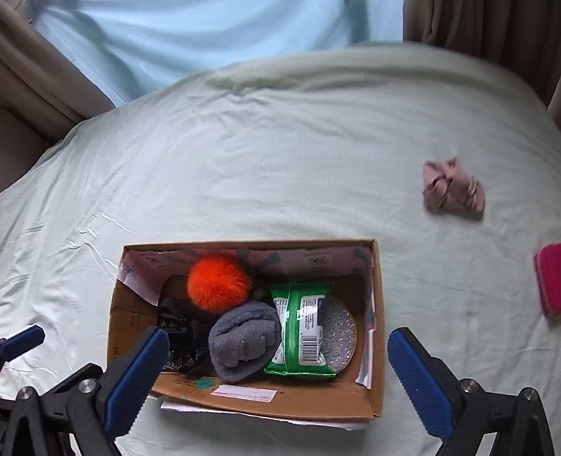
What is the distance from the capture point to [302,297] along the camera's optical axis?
10.75 inches

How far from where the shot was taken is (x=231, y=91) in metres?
0.55

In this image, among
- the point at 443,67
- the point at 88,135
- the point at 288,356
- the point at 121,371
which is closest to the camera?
the point at 121,371

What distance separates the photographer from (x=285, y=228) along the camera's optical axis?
14.45 inches

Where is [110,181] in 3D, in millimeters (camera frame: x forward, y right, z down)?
(538, -418, -126)

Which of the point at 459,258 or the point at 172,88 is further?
the point at 172,88

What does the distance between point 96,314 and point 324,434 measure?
1.454ft

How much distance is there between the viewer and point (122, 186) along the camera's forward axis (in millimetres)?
514

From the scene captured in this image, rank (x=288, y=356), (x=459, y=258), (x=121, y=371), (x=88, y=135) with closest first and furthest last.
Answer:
(x=121, y=371), (x=288, y=356), (x=459, y=258), (x=88, y=135)

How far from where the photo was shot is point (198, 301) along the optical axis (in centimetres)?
26.7

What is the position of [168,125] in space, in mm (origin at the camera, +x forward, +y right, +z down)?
(566, -274, -260)

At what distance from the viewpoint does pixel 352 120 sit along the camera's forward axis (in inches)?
16.93

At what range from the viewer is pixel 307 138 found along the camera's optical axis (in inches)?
17.07

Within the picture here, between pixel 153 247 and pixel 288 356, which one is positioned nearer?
pixel 288 356

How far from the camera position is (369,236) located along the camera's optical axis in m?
0.34

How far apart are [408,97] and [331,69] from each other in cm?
16.8

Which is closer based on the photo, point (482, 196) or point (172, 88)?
point (482, 196)

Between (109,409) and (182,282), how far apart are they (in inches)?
12.73

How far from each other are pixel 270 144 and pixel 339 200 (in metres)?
0.17

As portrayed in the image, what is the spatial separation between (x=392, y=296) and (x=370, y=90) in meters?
0.40

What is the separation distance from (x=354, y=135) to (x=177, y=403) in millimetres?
464

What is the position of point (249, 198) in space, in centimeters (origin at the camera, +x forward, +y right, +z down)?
(40.6, -4.9, -4.6)

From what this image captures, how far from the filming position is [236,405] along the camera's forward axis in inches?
7.69
